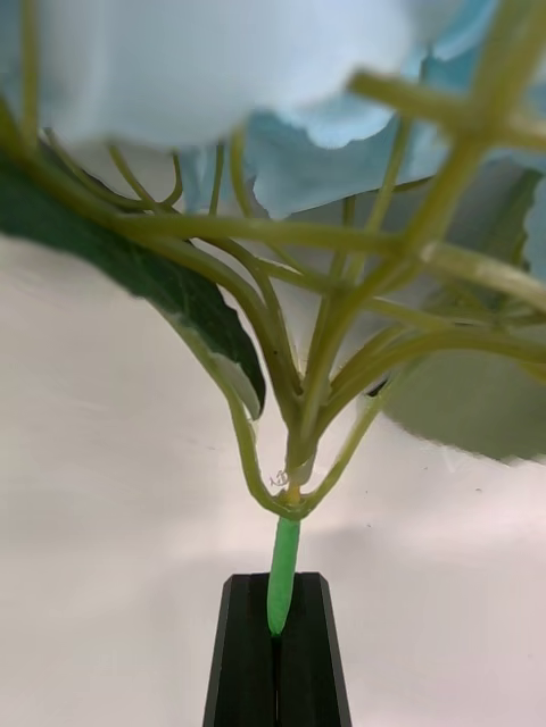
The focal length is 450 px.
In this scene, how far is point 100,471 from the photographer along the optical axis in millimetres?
124

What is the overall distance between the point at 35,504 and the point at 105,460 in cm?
2.6

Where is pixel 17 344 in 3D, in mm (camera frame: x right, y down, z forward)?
(-63, -5, 112)

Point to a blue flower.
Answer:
[228, 67]

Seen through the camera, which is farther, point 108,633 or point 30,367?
point 108,633

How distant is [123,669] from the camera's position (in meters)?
0.148

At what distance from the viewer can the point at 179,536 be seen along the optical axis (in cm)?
13.2

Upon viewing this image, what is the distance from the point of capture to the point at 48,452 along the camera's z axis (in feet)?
0.398

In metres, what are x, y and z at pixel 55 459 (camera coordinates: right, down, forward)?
(-0.058, 0.026, 0.122)

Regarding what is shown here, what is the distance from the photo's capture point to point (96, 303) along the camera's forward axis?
109mm

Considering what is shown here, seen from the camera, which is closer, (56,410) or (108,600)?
(56,410)

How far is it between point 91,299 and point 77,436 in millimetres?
38

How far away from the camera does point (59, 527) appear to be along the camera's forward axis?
129 millimetres

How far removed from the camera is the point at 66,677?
0.486ft

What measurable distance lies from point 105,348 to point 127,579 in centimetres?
7.4

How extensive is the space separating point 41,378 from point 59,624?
0.083m

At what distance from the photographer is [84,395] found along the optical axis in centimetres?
11.6
